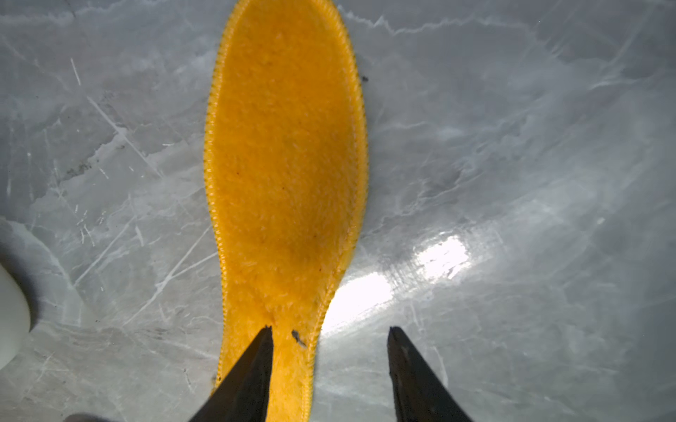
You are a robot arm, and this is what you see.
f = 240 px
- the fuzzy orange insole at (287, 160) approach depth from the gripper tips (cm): 5.0
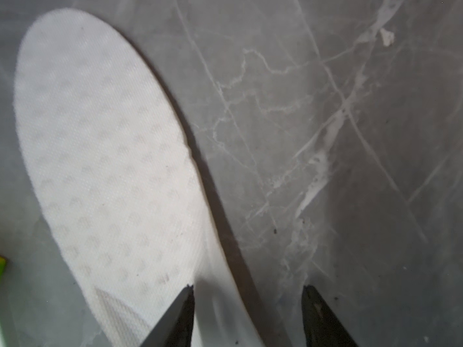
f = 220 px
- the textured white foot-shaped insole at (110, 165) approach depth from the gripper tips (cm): 2.7
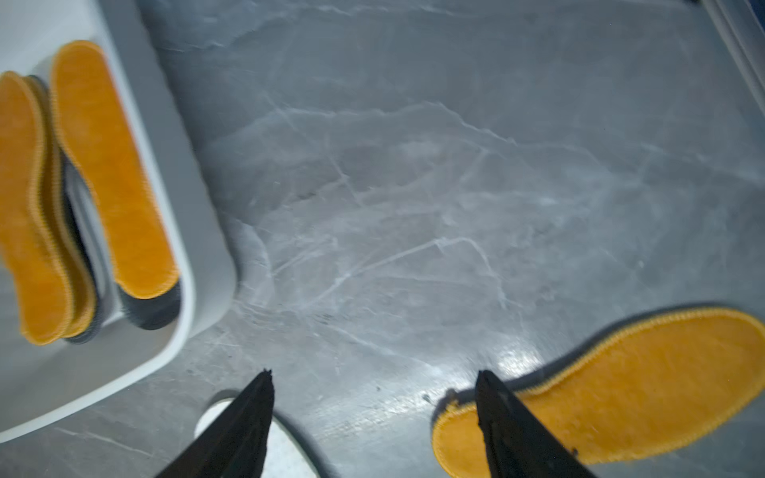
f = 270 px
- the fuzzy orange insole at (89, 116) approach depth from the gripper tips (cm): 19.6
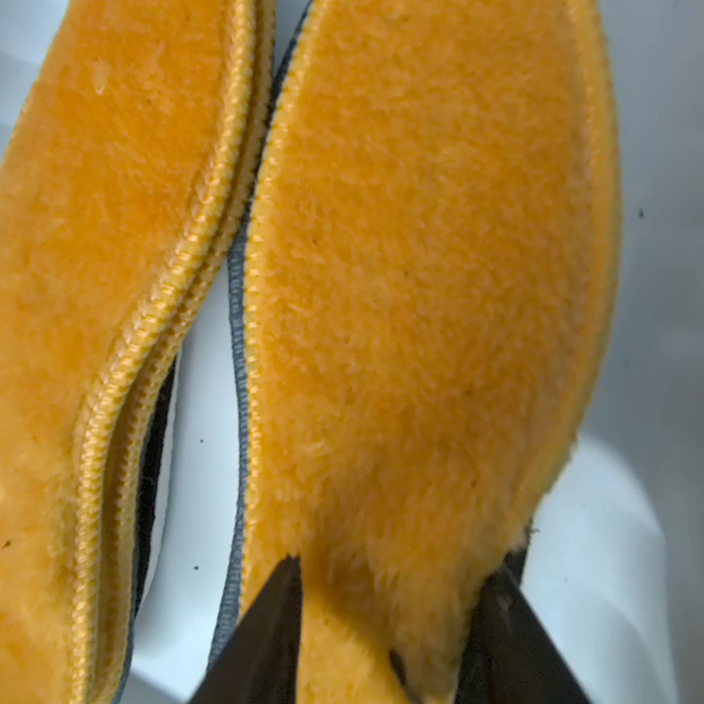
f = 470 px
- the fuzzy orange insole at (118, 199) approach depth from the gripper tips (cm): 5.5
